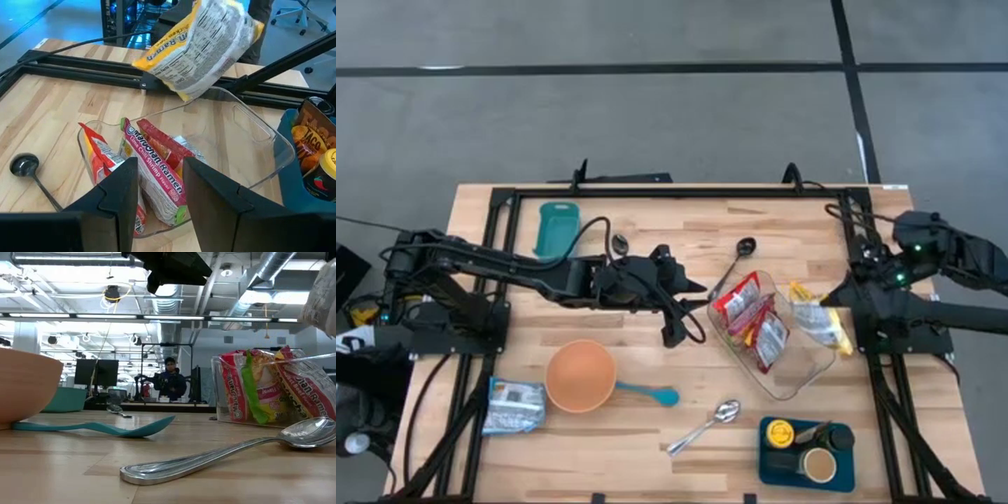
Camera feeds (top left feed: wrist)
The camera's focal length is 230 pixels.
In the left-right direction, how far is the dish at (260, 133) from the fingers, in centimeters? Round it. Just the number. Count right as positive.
23
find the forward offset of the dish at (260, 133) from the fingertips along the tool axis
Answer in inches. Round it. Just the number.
13
